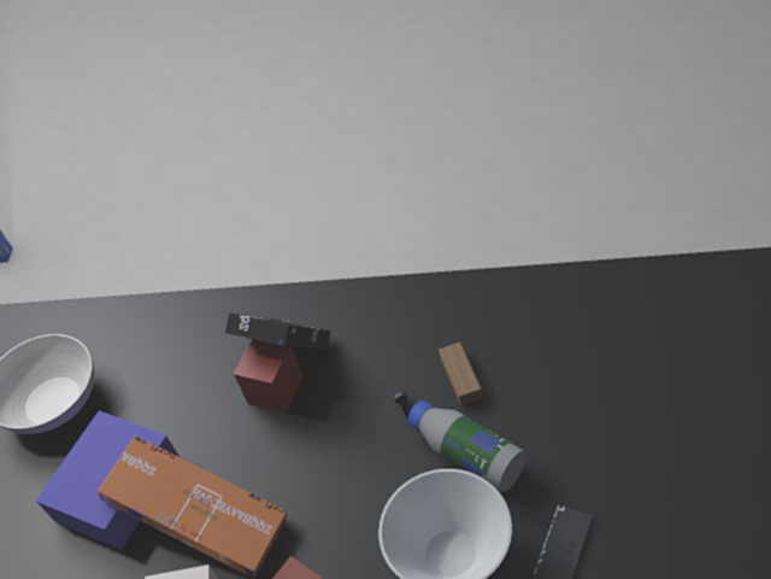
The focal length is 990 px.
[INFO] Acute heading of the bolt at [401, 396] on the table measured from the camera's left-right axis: 71°
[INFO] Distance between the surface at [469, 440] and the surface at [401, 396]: 115 mm
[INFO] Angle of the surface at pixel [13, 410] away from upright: 51°
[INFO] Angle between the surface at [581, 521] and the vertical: 90°
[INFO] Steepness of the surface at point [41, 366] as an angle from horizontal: 43°
